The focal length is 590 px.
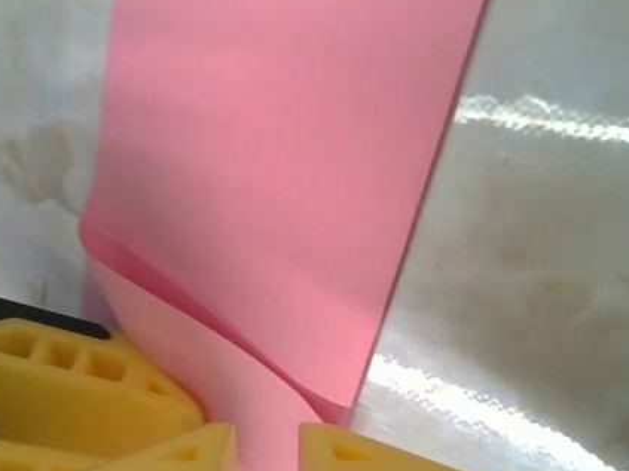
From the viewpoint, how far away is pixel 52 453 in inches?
4.61

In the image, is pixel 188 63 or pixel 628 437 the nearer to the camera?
pixel 628 437

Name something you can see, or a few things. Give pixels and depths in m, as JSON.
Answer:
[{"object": "paper", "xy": [296, 118], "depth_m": 0.119}]

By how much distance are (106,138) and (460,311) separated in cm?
10.4

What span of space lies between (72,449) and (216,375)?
0.04m

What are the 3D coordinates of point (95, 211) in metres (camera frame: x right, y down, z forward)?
(-0.063, -0.007, 0.164)

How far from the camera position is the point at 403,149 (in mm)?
108

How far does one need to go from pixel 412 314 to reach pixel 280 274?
0.104 feet

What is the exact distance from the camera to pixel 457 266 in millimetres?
106

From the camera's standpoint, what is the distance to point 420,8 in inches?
3.98

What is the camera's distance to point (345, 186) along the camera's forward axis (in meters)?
0.12

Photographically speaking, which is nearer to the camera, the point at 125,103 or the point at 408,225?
the point at 408,225

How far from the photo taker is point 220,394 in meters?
0.15

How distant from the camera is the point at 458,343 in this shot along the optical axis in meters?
0.11

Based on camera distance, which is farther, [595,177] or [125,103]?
[125,103]

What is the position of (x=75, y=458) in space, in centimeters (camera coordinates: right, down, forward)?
(-5.0, 4.7, 11.8)

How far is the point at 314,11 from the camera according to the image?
0.11 meters
